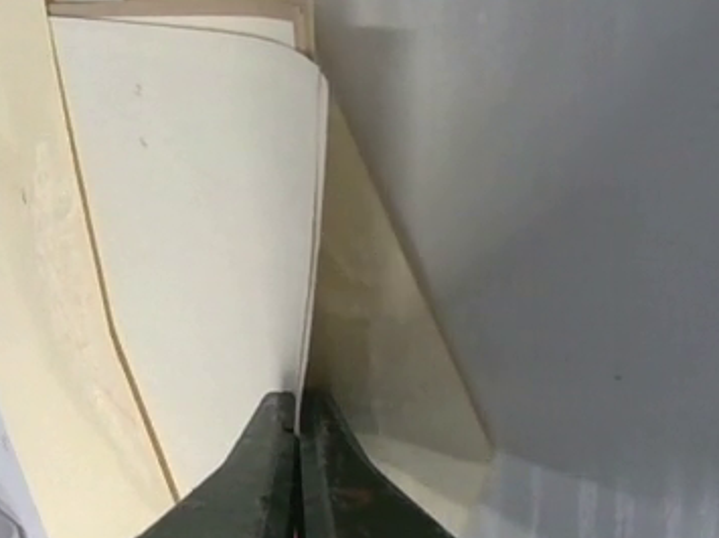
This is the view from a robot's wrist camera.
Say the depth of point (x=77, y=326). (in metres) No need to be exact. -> 0.19 meters
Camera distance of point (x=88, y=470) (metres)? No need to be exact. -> 0.22 meters
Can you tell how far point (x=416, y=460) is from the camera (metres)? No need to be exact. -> 0.14 meters
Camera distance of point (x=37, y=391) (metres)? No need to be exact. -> 0.22 meters
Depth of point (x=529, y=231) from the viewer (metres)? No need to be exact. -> 0.11 meters
